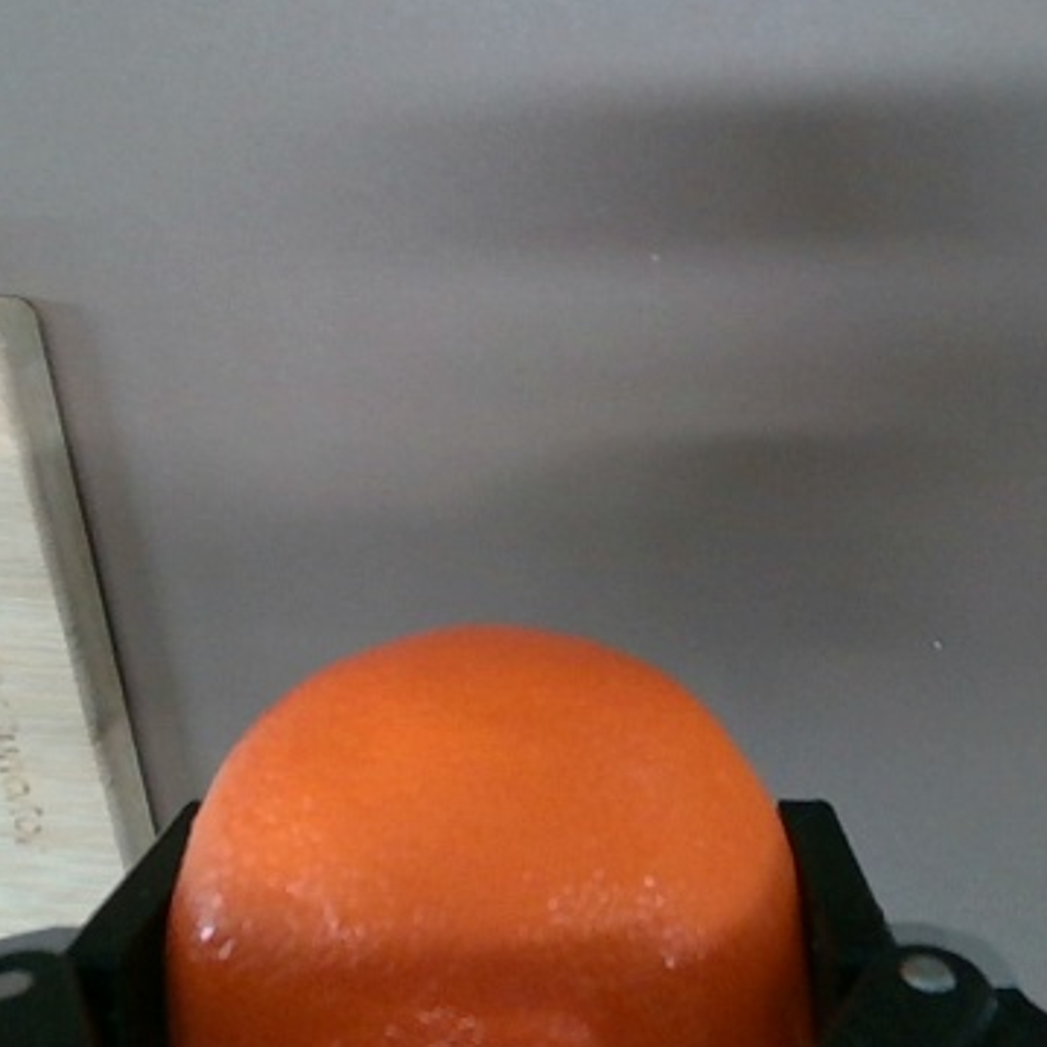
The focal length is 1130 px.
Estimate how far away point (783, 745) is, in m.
0.280
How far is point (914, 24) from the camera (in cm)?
21.7
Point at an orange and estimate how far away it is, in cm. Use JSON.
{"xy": [488, 870], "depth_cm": 11.0}
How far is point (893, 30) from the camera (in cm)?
21.8
